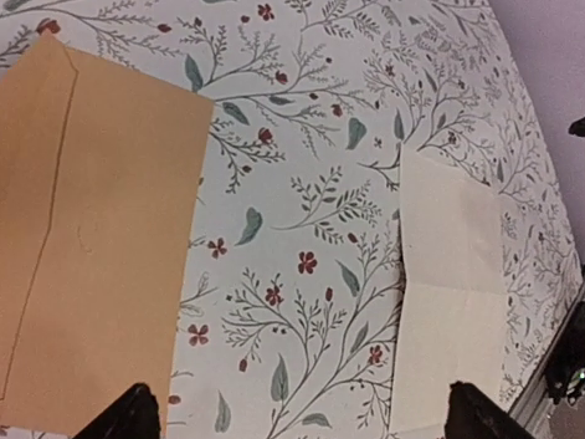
(1) Would the tan envelope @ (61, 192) be on the left or right hand side of a person facing the camera head-on?
Solution: right
(2) Suppose two grippers wait at opposite side edges of the image. Which one, left or right, has the shorter reach to the tan envelope?
Solution: left
